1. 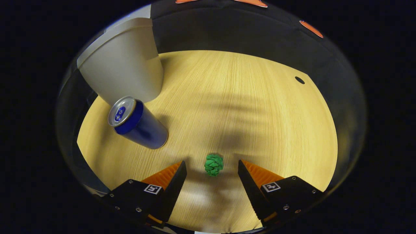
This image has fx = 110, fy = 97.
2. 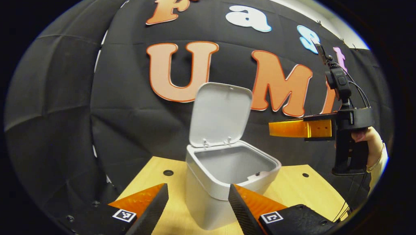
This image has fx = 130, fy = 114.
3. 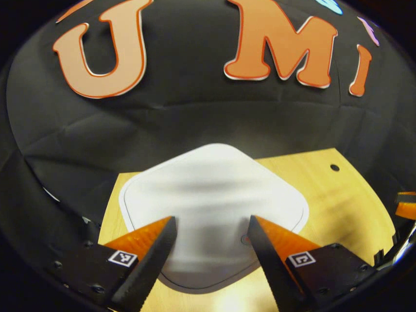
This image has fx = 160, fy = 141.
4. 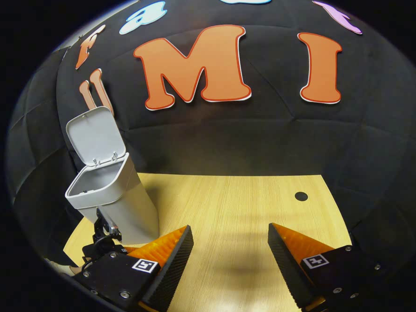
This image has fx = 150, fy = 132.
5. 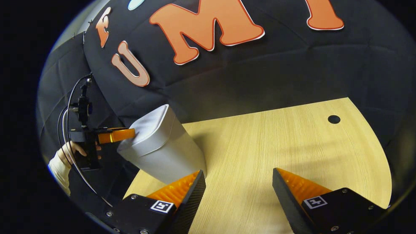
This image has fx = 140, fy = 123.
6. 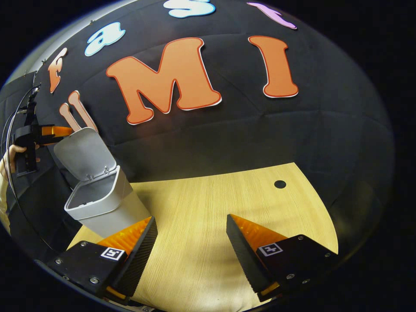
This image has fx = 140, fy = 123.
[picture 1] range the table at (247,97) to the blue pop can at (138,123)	27.0 cm
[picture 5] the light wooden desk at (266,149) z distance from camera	49.1 cm
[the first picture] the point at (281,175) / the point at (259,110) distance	19.2 cm
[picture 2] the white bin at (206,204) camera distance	25.6 cm
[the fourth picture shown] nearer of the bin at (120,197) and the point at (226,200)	The bin at (120,197)
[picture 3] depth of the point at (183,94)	37.0 cm
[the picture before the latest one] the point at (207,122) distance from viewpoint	86.1 cm
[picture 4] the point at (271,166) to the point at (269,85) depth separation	22.7 cm
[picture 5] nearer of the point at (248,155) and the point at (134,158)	The point at (134,158)
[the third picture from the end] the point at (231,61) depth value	39.1 cm
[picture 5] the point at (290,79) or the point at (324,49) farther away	The point at (290,79)
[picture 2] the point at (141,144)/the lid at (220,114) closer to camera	The lid at (220,114)
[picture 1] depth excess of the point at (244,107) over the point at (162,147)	4.7 cm
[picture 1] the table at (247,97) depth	27.7 cm
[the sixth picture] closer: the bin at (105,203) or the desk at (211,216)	The bin
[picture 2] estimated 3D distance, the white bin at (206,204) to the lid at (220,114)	29.2 cm
